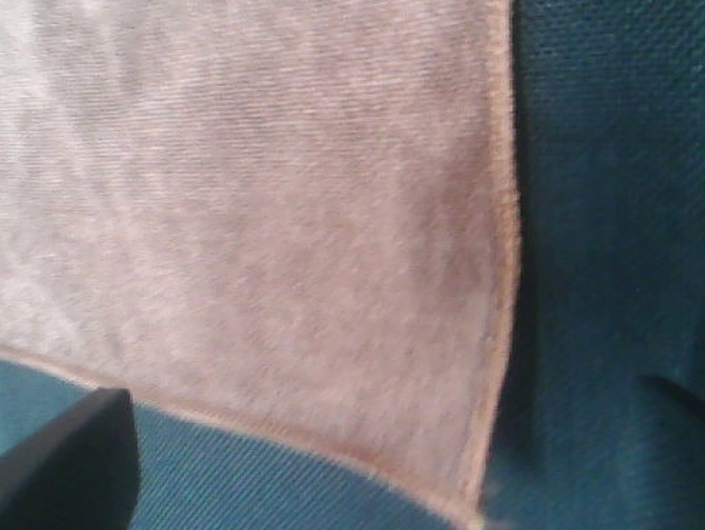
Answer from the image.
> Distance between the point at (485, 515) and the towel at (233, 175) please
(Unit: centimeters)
10.9
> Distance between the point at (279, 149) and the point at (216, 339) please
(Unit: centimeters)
6.6
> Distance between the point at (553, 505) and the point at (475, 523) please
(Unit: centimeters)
2.2
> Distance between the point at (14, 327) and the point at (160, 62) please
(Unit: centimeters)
13.9
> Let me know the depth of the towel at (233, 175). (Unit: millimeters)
195
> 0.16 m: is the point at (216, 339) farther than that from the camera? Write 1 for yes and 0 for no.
1
